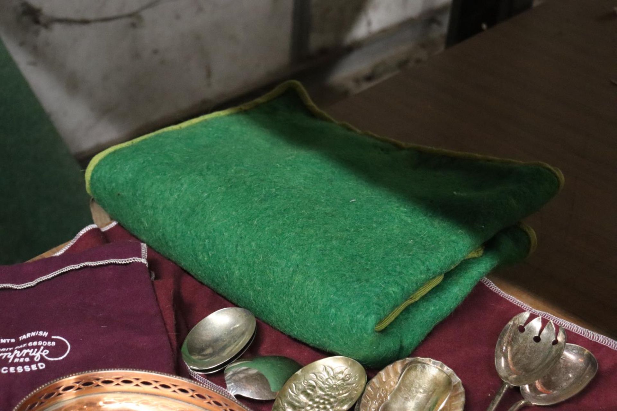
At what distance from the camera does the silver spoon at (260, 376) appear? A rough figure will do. 76 cm
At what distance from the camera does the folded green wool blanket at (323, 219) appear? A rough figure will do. 82 cm
